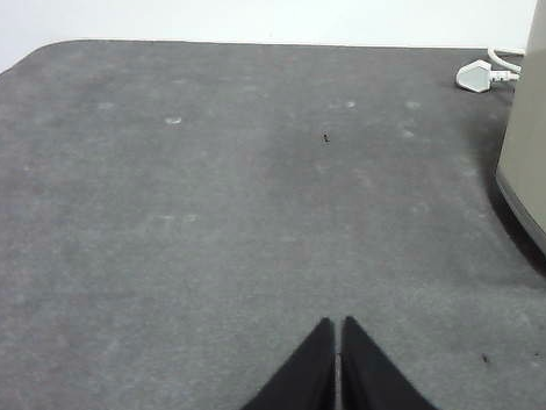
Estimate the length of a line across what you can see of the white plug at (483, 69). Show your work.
Actual size ≈ 3.2 cm
Opposite edges: (480, 59), (490, 86)
Size in pixels = √((490 - 480)² + (86 - 59)²) = 29 px
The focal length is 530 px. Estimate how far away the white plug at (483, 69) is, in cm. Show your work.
Distance = focal length × actual size / size in pixels = 530 × 3.2 / 29 = 58.5 cm
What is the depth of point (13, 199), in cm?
37.4
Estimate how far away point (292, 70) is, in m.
0.627
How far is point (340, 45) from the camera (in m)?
0.717
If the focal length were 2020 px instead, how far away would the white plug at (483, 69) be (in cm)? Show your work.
Distance = focal length × actual size / size in pixels = 2020 × 3.2 / 29 = 222.9 cm
